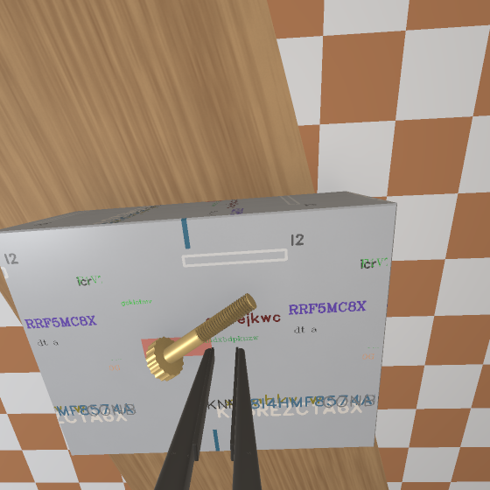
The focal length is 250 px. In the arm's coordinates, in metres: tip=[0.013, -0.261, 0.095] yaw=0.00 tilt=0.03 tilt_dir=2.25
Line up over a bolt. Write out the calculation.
Bolt: at (168, 355)
Going straight down, the gripper lands at: (229, 324)
Offset right in the image ≈ -0.027 m
Offset up in the image ≈ -0.007 m
Image right, in the arm's axes = (cos(yaw), sin(yaw)) = (cos(0.00), sin(0.00)) = (1.000, 0.000)
Image up, in the arm's axes = (-sin(yaw), cos(yaw)) = (0.000, 1.000)
Move = offset right × image right + offset up × image up = -0.027 × (1.000, 0.000) + (-0.007) × (0.000, 1.000) = (-0.027, -0.007) m
New position = tip + move = (0.013, -0.261) + (-0.027, -0.007) = (-0.014, -0.268) m
Length of the move = √((-0.027)² + (-0.007)²) = 0.028 m
Lined up before moving (within 0.02 m)? 0.028 ≥ 0.02, so no
